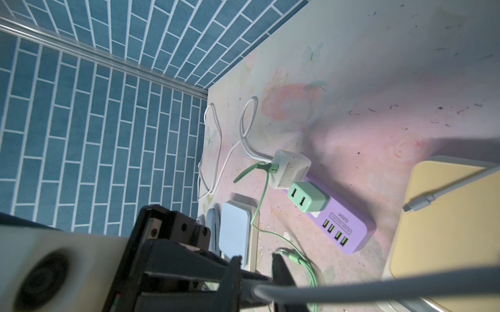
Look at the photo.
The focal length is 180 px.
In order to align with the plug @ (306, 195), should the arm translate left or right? right
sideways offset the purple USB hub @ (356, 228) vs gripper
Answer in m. 0.134 m to the right
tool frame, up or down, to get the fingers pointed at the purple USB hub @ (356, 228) down
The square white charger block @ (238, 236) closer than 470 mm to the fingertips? yes
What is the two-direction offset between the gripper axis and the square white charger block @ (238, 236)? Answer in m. 0.036 m to the left; 0.254 m down
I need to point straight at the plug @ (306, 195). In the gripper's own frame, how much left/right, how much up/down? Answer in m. 0.072 m to the right; 0.058 m down
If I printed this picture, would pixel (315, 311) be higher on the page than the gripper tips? no
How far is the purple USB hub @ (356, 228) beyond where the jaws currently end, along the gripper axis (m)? 0.107 m
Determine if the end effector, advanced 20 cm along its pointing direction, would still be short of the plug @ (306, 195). no
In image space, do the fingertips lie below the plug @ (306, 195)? yes
